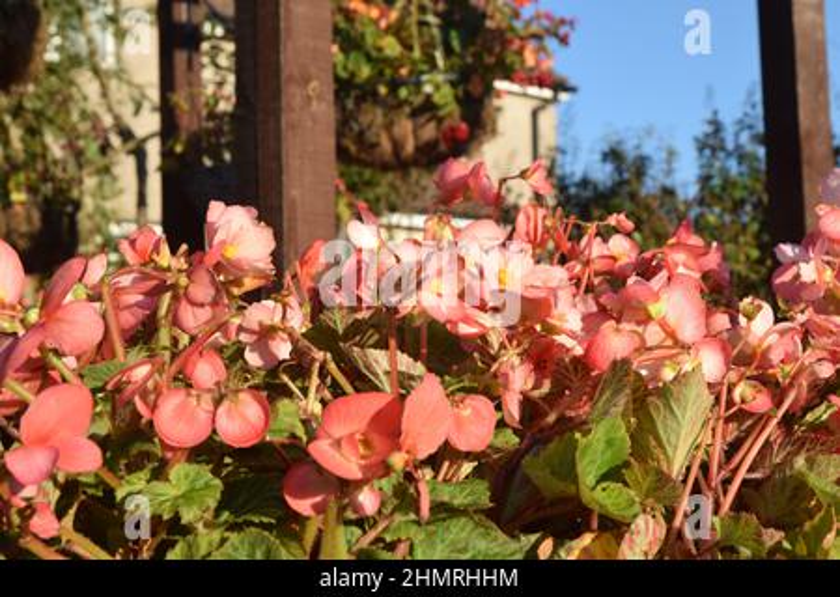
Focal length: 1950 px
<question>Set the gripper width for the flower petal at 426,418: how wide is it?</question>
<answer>About 2.4 centimetres across.</answer>
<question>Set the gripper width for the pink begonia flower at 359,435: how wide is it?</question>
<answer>That'd be about 4.9 centimetres.</answer>
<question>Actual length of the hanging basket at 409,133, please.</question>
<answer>around 35.0 centimetres</answer>
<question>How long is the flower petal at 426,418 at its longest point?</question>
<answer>Estimated 4.3 centimetres.</answer>
